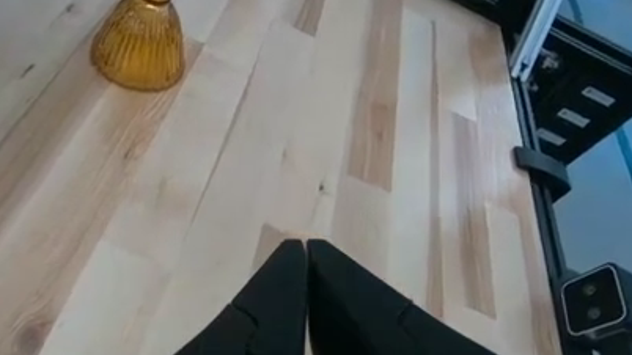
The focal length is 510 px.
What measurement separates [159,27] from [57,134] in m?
0.101

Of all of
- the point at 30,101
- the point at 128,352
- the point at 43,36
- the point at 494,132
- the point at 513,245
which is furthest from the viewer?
the point at 494,132

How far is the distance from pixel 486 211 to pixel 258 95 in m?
0.214

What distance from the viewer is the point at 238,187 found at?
34.1cm

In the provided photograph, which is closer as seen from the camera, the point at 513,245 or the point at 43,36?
the point at 43,36

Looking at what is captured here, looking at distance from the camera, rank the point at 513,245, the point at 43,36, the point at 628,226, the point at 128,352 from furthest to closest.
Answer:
the point at 628,226 → the point at 513,245 → the point at 43,36 → the point at 128,352

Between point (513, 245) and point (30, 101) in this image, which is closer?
point (30, 101)

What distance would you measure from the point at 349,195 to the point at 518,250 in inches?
6.01

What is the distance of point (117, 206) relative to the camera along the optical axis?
0.958ft

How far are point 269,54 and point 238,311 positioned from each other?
397 mm

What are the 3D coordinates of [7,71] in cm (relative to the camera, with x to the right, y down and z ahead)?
(-20.3, -7.0, 31.4)

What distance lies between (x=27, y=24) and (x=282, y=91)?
7.83 inches

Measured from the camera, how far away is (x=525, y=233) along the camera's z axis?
1.470 ft

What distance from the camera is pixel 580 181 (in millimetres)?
2311

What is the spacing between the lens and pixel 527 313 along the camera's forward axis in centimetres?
39.0

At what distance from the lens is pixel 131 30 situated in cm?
33.6

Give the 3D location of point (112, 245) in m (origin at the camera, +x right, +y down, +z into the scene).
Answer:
(-0.115, 0.039, 0.276)

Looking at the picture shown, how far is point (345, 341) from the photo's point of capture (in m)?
0.075

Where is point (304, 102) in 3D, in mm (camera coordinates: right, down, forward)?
(-11, -62, 427)

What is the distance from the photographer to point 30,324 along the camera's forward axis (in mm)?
233

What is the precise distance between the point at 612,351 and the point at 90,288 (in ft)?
1.100

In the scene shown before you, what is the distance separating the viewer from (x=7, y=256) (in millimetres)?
246

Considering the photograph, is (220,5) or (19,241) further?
(220,5)
